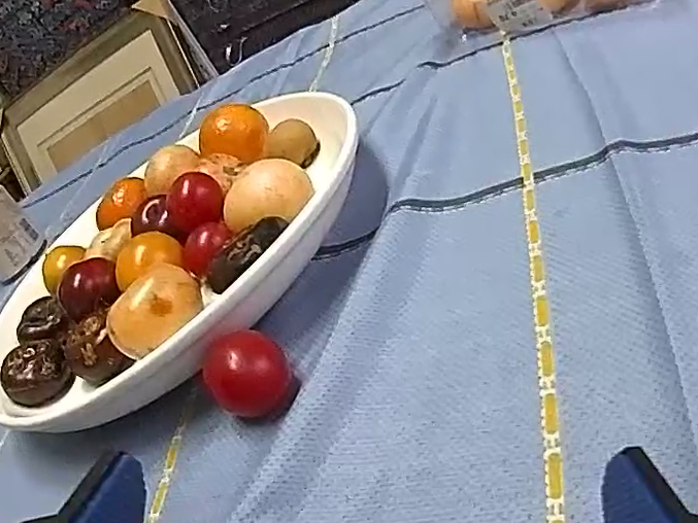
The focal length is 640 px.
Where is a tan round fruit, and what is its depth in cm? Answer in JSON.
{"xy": [269, 187], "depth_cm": 29.3}
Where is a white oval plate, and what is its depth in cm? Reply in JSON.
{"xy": [86, 407], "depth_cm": 22.8}
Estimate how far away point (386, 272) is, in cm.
25.8
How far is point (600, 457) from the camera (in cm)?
15.7
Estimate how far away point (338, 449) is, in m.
0.203
